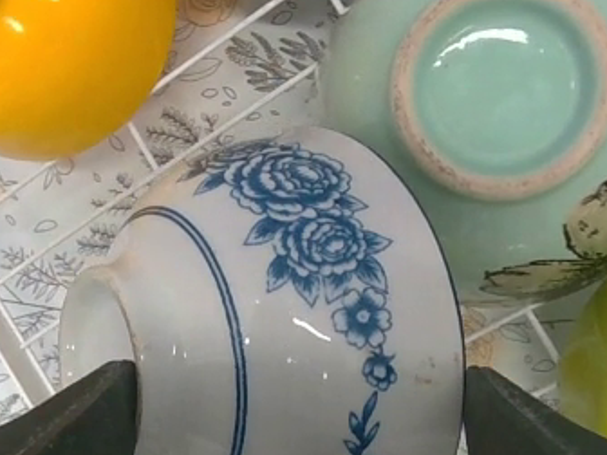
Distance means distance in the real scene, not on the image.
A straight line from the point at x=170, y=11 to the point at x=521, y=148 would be 136 millimeters long.
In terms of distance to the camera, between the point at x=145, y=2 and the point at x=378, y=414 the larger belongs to the point at x=145, y=2.
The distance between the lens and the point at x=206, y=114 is 300 millimeters.
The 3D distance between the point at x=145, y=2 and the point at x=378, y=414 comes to 162 millimeters.
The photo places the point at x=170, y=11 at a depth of 250 millimeters.
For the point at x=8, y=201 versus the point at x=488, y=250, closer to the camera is the point at x=488, y=250.
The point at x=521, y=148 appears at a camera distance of 172 millimeters.
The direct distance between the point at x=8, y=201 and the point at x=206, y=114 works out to 102 millimeters.
